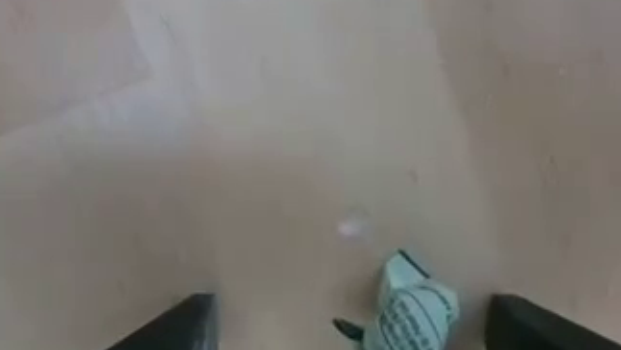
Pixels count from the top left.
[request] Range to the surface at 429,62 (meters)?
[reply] Roughly 0.108 m
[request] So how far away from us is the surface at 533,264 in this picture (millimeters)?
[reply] Roughly 118 mm
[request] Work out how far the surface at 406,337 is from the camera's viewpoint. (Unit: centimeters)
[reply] Roughly 11.0 cm
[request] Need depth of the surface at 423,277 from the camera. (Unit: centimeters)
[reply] Roughly 11.5 cm
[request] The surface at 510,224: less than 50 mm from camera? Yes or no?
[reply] No
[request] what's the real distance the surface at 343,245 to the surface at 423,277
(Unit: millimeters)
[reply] Roughly 16 mm
